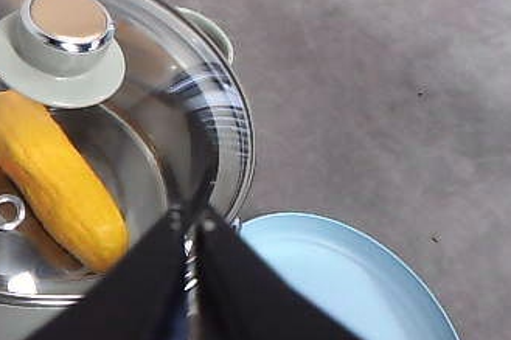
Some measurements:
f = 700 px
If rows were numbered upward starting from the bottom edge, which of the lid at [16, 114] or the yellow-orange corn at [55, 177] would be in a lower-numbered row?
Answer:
the yellow-orange corn
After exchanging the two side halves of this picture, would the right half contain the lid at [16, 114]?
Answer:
yes
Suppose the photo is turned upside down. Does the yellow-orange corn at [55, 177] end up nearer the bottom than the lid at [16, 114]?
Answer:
no
